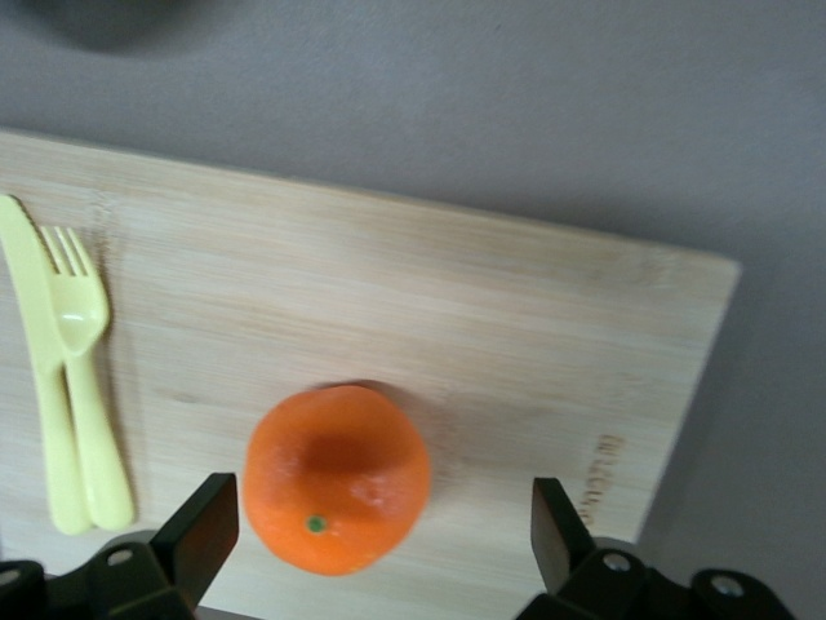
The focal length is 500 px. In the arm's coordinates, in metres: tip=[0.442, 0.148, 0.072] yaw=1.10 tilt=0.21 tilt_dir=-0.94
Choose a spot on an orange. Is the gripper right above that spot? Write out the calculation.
Orange: pixel (337, 474)
Where the gripper would land: (396, 460)
Error right in the picture ≈ -0.020 m
Error up in the picture ≈ 0.000 m
Picture right, in the arm's axes = (cos(yaw), sin(yaw)) = (cos(1.10), sin(1.10)) = (0.454, 0.891)
Picture up, in the arm's axes = (-sin(yaw), cos(yaw)) = (-0.891, 0.454)
Move = error right × picture right + error up × picture up = -0.020 × (0.454, 0.891) + 0.000 × (-0.891, 0.454) = (-0.009, -0.018) m
Goal = tip + move = (0.442, 0.148) + (-0.009, -0.018) = (0.433, 0.130) m
Length of the move = √((-0.009)² + (-0.018)²) = 0.02012 m
Lined up (within 0.02 m)? 0.02012 ≥ 0.02, so no
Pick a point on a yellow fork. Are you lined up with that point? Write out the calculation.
Yellow fork: pixel (79, 297)
Where the gripper would land: (396, 460)
Error right in the picture ≈ -0.144 m
Error up in the picture ≈ 0.055 m
Picture right, in the arm's axes = (cos(yaw), sin(yaw)) = (cos(1.10), sin(1.10)) = (0.454, 0.891)
Picture up, in the arm's axes = (-sin(yaw), cos(yaw)) = (-0.891, 0.454)
Move = error right × picture right + error up × picture up = -0.144 × (0.454, 0.891) + 0.055 × (-0.891, 0.454) = (-0.114, -0.103) m
Goal = tip + move = (0.442, 0.148) + (-0.114, -0.103) = (0.328, 0.045) m
Length of the move = √((-0.114)² + (-0.103)²) = 0.154 m
Lined up (within 0.02 m)? 0.154 ≥ 0.02, so no
